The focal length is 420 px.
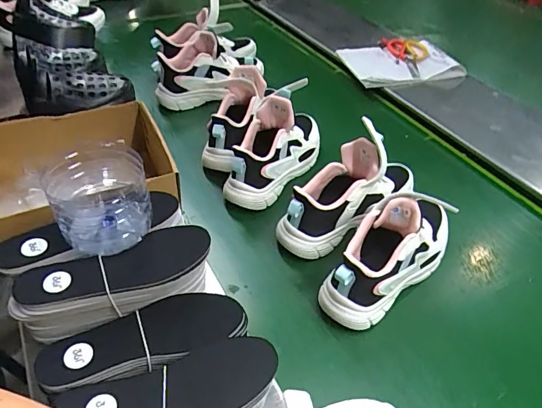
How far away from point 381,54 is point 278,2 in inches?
19.11

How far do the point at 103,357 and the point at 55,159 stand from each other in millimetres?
412

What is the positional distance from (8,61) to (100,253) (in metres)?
0.964

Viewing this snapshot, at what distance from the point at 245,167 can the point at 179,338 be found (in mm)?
302

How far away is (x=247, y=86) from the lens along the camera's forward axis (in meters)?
0.751

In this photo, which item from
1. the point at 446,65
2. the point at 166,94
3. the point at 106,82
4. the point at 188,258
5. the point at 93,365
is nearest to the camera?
the point at 93,365

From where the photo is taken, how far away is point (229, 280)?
606 millimetres

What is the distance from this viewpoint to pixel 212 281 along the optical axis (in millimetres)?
588

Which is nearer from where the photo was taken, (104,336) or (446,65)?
(104,336)

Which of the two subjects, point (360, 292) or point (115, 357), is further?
point (360, 292)

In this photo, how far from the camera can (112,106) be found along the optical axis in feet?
2.291

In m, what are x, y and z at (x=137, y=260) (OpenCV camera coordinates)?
(-0.152, 0.065, 0.486)

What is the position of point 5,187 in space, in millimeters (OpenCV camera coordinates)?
(-412, -26, 658)

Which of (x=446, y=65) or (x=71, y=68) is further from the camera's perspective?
(x=446, y=65)

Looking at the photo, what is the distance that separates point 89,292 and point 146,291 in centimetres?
5.9

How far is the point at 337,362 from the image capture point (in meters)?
0.528

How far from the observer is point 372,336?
552 mm

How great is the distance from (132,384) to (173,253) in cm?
14.6

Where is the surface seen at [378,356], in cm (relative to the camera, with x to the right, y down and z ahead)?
(13.5, 19.0, 52.9)

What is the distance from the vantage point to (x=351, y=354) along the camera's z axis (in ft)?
1.757

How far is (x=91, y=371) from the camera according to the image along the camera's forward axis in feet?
1.398

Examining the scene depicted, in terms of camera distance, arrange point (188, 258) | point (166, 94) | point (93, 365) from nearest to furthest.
1. point (93, 365)
2. point (188, 258)
3. point (166, 94)

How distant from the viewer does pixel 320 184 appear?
2.149 feet
